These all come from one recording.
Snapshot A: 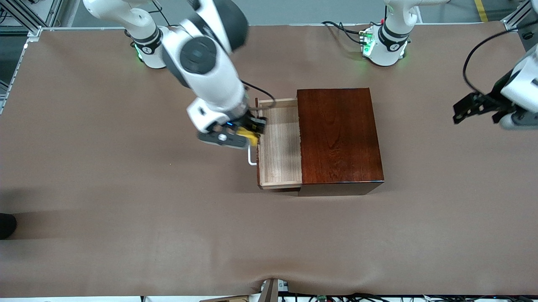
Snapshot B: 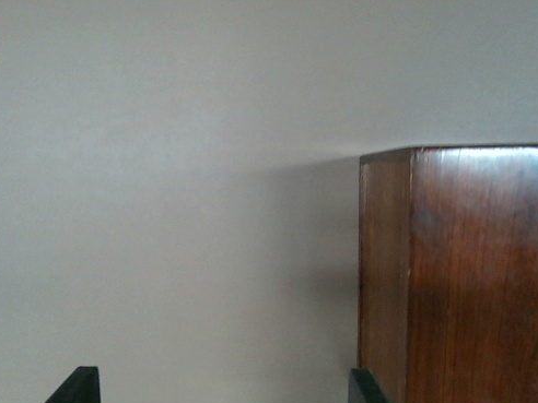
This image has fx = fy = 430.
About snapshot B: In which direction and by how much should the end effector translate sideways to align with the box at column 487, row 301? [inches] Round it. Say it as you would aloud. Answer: Right nine inches.
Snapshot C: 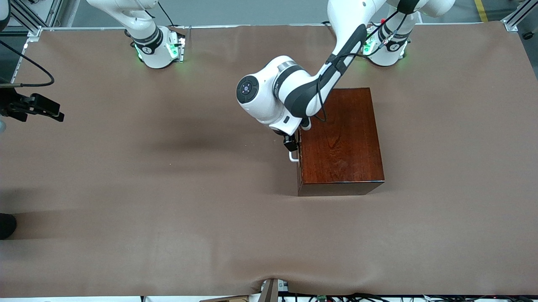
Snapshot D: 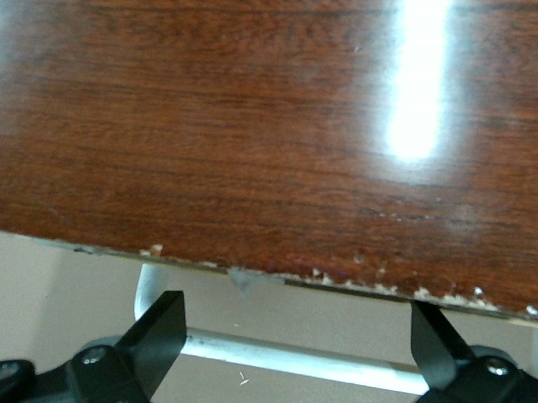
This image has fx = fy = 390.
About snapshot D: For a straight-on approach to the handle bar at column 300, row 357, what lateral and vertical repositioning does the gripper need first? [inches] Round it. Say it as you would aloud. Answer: Right zero inches, down one inch.
